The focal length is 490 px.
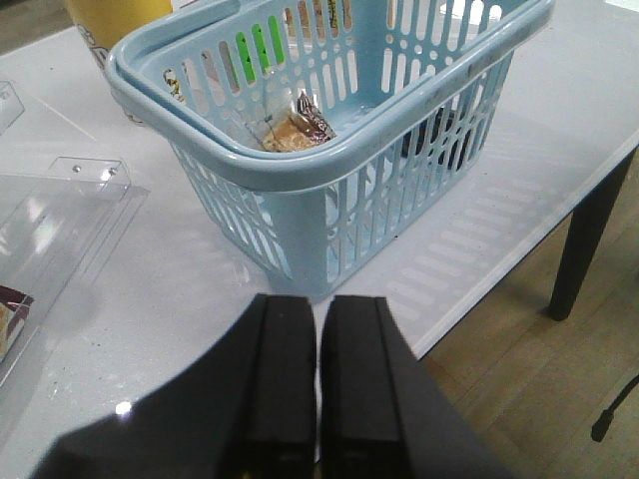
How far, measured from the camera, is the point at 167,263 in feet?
1.51

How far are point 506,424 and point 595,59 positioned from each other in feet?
2.44

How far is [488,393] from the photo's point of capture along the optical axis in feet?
3.49

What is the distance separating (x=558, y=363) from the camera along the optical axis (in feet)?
3.59

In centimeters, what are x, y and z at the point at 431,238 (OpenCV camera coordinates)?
(10.3, 1.9, 45.2)

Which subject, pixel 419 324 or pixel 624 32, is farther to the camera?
pixel 624 32

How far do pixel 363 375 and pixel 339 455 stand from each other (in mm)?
16

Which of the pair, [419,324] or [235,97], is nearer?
[419,324]

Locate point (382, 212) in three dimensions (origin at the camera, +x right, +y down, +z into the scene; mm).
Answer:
(53, -5, 417)

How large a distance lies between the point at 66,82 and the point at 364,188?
54.5 centimetres

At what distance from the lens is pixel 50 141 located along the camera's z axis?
610 mm

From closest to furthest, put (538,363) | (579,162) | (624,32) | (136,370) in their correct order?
(136,370) < (579,162) < (624,32) < (538,363)

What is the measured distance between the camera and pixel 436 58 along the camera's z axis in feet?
1.63

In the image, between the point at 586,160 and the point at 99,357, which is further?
the point at 586,160

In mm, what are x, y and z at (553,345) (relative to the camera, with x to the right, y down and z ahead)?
(530, 292, 1122)

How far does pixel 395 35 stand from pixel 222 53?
0.614 feet

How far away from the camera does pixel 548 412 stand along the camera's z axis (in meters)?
1.03

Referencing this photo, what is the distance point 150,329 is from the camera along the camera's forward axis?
414 millimetres

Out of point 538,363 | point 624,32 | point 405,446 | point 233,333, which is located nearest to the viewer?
point 405,446

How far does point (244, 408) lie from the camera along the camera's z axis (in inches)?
2.89

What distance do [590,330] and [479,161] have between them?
2.746ft

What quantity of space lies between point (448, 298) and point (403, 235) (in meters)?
0.08

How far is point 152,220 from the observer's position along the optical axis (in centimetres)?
50.1
